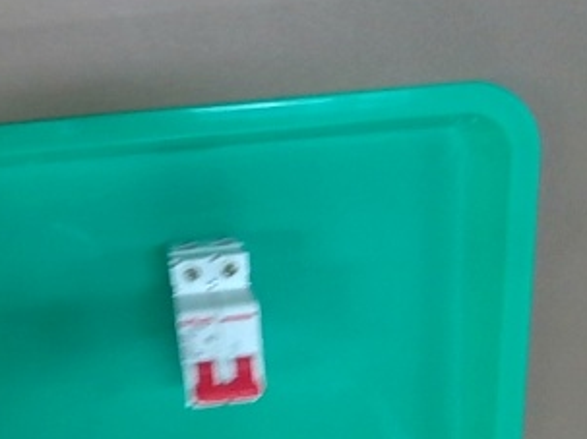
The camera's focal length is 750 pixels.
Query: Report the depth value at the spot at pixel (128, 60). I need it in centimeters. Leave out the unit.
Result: 35.8
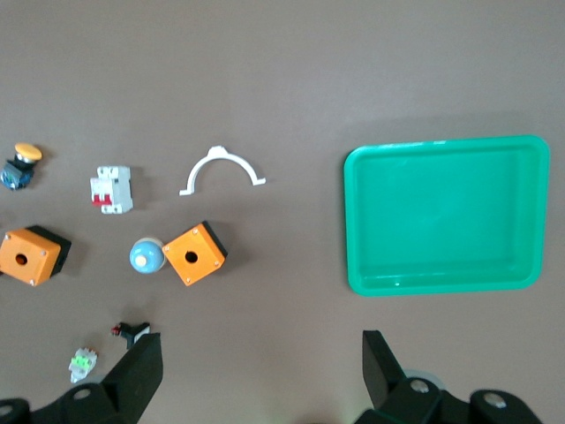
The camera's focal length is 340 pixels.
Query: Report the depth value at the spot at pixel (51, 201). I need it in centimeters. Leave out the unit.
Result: 62.6
